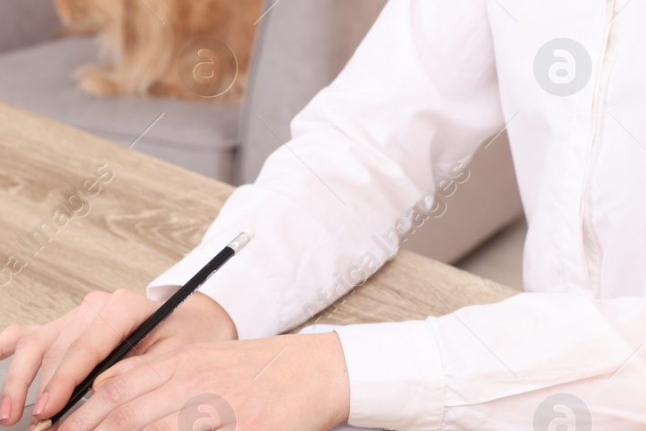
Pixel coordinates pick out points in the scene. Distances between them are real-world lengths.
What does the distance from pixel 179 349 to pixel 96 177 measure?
0.35 m

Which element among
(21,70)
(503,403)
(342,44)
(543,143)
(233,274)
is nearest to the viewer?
(503,403)

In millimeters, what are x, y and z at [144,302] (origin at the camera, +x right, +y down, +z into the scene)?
(-116, 57, 855)

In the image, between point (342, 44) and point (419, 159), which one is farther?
point (342, 44)

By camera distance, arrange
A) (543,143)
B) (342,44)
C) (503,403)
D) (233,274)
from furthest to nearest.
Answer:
(342,44) > (543,143) > (233,274) > (503,403)

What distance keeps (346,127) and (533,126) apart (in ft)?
0.51

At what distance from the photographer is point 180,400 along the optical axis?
743 millimetres

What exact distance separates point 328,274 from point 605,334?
24 cm

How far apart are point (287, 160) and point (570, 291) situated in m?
0.26

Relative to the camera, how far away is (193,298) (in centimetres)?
90

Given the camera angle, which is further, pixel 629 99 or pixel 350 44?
pixel 350 44

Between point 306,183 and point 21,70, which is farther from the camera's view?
point 21,70

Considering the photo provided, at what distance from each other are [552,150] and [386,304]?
0.23m

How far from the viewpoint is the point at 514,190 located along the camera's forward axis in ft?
8.20

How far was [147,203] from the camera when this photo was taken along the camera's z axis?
42.5 inches

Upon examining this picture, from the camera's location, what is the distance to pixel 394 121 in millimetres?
1098

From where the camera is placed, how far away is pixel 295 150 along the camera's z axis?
3.52 ft

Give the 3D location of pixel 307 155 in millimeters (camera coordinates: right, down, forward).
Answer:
(-13, -49, 1066)

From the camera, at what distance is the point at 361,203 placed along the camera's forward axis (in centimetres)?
104

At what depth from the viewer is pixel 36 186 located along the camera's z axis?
1117mm

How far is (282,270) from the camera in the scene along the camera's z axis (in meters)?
0.93

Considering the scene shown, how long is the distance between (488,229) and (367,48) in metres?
1.35

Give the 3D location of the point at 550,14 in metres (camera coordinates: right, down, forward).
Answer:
(0.18, -0.16, 1.05)
